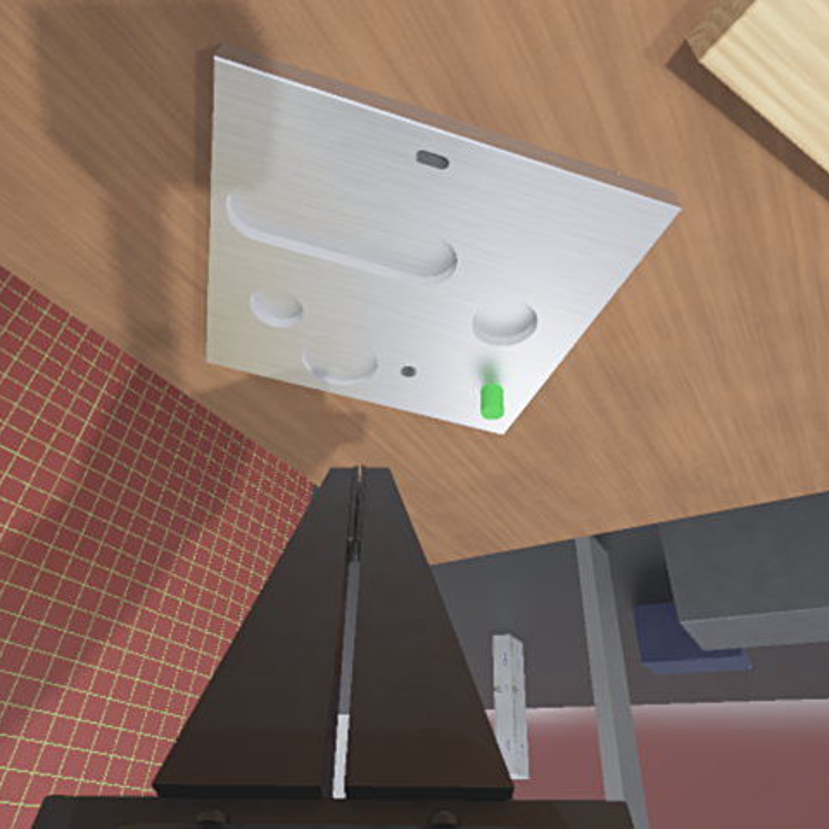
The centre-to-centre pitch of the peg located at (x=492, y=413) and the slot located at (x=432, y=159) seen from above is 119 millimeters.
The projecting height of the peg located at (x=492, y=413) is 14 millimeters.
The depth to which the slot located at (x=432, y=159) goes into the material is 9 millimeters.
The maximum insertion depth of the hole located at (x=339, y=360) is 3 millimeters.
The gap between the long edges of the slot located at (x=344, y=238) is 24 millimeters.
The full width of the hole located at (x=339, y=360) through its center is 35 millimeters.
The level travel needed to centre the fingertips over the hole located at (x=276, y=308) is 53 millimeters.
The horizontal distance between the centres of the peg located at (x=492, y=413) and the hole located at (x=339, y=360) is 74 millimeters.
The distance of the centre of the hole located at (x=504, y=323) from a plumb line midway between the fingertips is 54 millimeters.
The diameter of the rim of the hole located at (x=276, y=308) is 23 millimeters.
